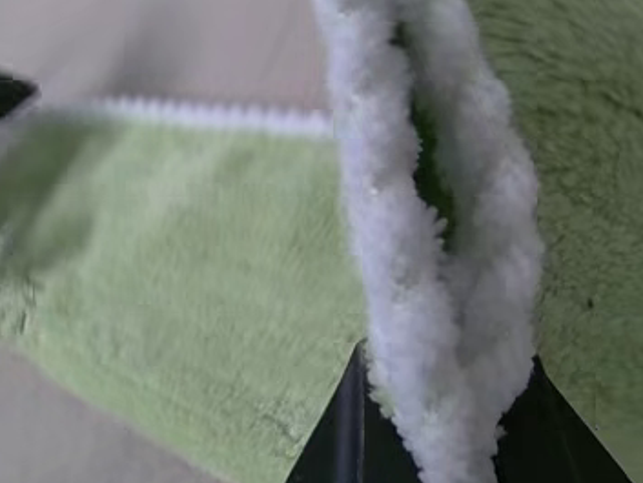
Q: How far is the spot at pixel (50, 356) from the spot at pixel (490, 132) in metres? Digits only.
A: 0.27
Q: Work out which of the spot at pixel (614, 248) and the spot at pixel (50, 356) is closer to the camera.
A: spot at pixel (614, 248)
Q: What's the distance to the spot at pixel (416, 265) from the camera position in metres? Digits only.
A: 0.06
Q: Length of the straight line joining the spot at pixel (421, 392) and the spot at pixel (345, 86) in metres? Digits only.
A: 0.03
Q: For the log: distance between the spot at pixel (614, 248) and the spot at pixel (591, 471) in metres? Digits only.
A: 0.05
Q: Report the depth value at the spot at pixel (490, 132). (Unit: metres) Digits only.
A: 0.07
